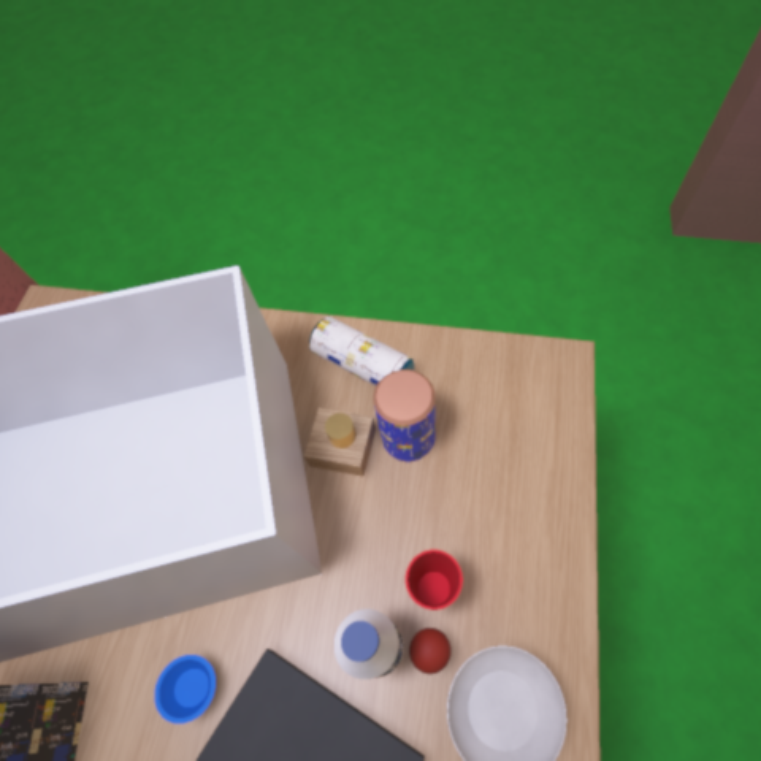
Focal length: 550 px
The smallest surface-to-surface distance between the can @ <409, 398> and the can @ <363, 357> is 0.020 meters.
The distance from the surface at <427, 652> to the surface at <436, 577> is 0.082 meters.
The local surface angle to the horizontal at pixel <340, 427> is 1°.
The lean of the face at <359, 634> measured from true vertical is 90°.
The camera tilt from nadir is 28°.
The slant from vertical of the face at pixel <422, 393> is 88°.
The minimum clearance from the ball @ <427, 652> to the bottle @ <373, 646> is 0.006 meters.
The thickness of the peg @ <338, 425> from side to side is 0.032 meters.
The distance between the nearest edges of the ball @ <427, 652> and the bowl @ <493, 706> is 0.013 meters.
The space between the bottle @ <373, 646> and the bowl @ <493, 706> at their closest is 0.055 meters.
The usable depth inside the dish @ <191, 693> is 0.017 meters.
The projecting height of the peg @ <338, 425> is 0.030 meters.
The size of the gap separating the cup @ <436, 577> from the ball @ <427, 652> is 0.018 meters.
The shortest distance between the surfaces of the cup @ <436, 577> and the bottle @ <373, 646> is 0.027 meters.
